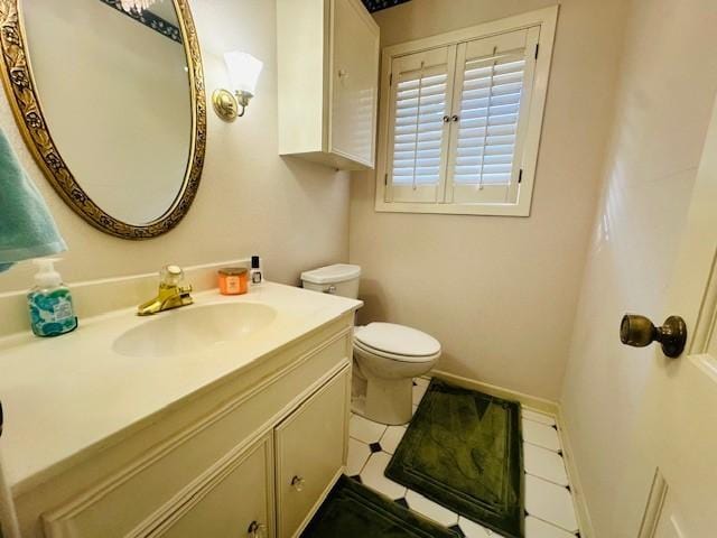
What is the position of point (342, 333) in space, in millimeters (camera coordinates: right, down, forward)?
(-54, 214, 965)

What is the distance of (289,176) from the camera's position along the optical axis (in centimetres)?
138

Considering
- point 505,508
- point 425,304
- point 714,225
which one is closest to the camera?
point 714,225

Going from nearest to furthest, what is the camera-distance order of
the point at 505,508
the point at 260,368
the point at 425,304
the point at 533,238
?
the point at 260,368, the point at 505,508, the point at 533,238, the point at 425,304

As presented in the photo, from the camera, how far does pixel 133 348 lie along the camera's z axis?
75 cm

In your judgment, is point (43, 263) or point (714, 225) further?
point (43, 263)

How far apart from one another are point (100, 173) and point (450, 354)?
181 centimetres

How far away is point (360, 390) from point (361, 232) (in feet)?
3.25

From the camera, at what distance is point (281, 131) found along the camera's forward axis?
127 cm

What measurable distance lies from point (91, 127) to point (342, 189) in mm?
1218

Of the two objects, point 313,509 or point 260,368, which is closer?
point 260,368

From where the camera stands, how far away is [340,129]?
1282 millimetres

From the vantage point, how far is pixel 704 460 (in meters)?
0.34

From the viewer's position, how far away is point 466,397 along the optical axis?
1698 mm

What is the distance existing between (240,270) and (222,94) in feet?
2.06

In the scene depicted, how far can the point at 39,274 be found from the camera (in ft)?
2.19

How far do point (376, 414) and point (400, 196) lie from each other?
49.2 inches

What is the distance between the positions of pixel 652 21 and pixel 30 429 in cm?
184

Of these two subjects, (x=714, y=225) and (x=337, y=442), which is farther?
(x=337, y=442)

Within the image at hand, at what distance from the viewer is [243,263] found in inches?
46.9

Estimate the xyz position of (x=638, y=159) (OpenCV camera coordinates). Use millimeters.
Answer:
(910, -356, 945)

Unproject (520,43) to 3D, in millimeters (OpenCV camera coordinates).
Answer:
(784, -1094, 1405)

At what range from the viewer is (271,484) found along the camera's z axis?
73 cm
